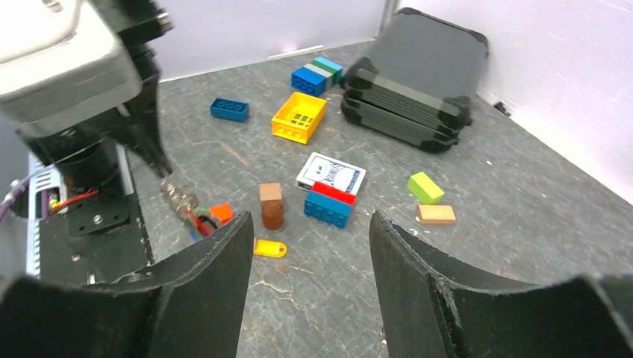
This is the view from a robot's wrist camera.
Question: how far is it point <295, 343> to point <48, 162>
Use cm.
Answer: Measured point to point, point <295, 343> and point <48, 162> are 35.7 cm apart.

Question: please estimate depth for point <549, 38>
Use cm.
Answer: Seen from the camera, point <549, 38> lies at a depth of 58.9 cm.

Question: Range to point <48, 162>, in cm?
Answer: Seen from the camera, point <48, 162> lies at a depth of 37.8 cm.

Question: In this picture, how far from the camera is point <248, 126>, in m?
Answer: The range from the camera to point <248, 126> is 0.582 m.

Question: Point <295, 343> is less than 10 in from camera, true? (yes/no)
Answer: No

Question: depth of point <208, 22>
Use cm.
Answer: Seen from the camera, point <208, 22> lies at a depth of 69.1 cm.

